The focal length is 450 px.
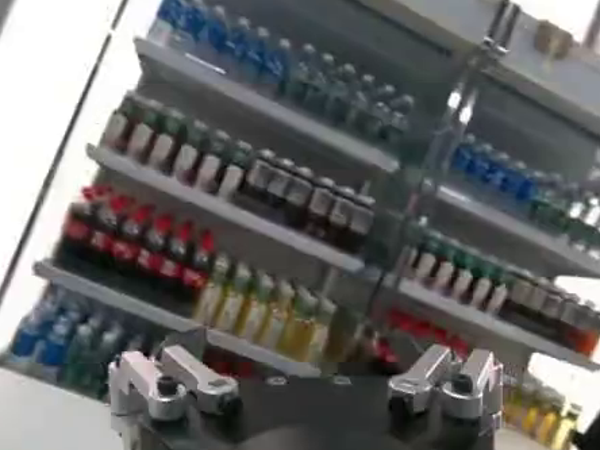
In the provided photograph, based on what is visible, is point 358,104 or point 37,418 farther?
point 358,104

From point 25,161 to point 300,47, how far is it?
3.871ft

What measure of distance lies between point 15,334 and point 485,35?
1.57 m

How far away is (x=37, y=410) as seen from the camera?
460mm

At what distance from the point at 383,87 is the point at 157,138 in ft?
2.46

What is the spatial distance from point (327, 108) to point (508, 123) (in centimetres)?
70.2

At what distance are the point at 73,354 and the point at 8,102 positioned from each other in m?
1.12

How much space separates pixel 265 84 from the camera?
1.41 m

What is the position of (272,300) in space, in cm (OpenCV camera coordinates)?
(-8.7, 23.2, 136.7)

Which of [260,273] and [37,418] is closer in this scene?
[37,418]

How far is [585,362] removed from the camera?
163.3 centimetres

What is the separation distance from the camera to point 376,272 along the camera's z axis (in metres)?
1.32

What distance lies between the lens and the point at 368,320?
1.27m

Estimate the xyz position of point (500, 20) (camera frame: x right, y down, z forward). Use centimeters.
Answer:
(56.7, -57.9, 129.4)

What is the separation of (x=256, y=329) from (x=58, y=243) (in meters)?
0.62

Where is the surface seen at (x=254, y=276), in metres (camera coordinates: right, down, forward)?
(-0.143, 0.161, 1.391)

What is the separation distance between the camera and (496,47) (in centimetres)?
127.8

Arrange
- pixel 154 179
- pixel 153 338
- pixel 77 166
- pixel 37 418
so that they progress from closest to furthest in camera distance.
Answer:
pixel 37 418 → pixel 154 179 → pixel 153 338 → pixel 77 166

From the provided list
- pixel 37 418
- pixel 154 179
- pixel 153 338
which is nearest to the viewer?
pixel 37 418

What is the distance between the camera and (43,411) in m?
0.46

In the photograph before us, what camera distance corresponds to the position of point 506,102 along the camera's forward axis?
154.0 cm

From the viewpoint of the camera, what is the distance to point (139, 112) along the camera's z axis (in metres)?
1.28

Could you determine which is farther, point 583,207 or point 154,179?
point 583,207
